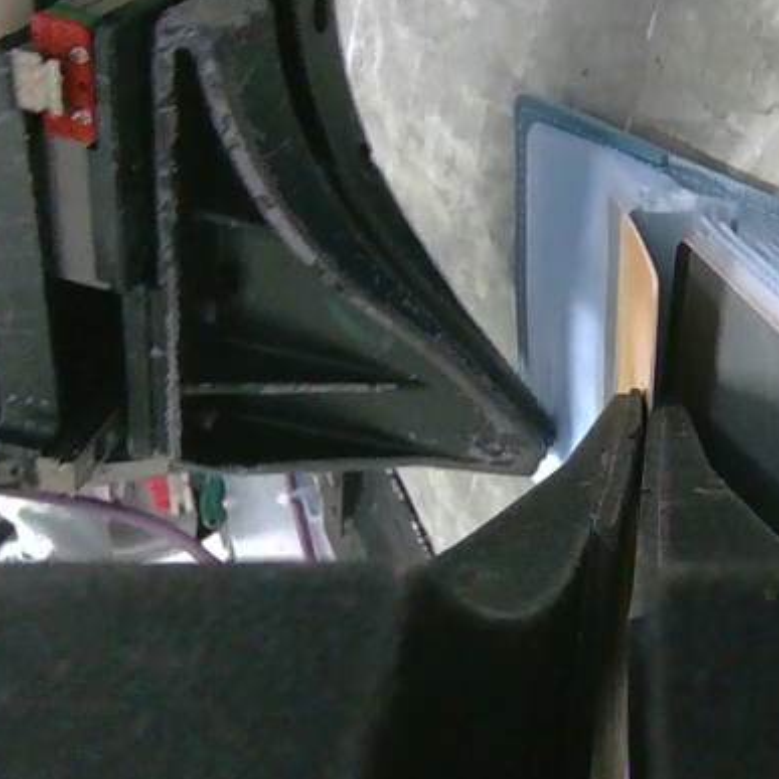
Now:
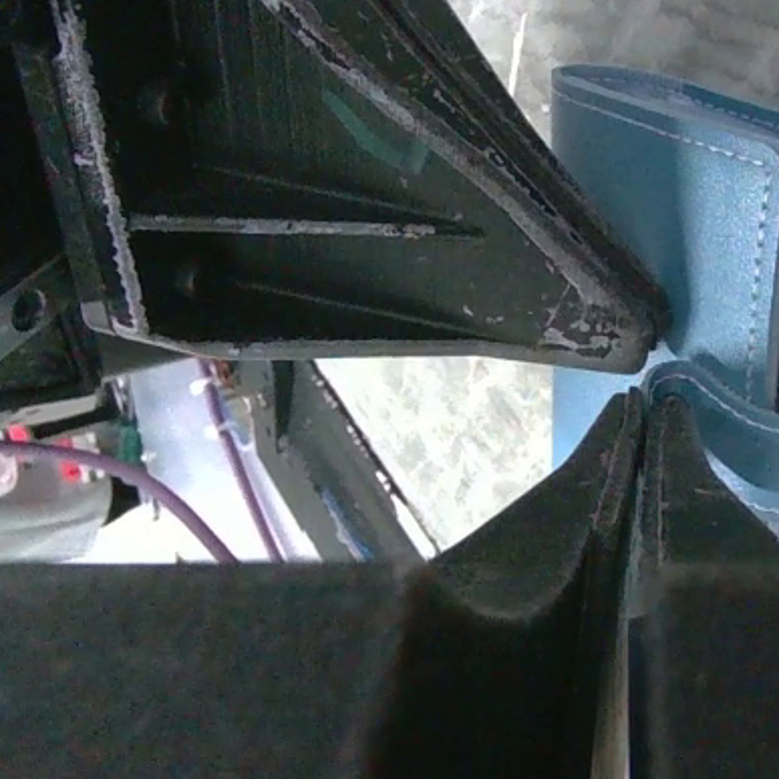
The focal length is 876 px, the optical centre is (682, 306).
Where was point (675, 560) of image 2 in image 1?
on the gripper
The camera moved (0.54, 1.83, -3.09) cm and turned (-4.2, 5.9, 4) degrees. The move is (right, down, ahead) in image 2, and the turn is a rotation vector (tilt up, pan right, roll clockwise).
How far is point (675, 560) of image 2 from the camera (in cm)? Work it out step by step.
In image 1: it moves with the camera, so can't triangulate
Depth by eye: about 7.8 cm
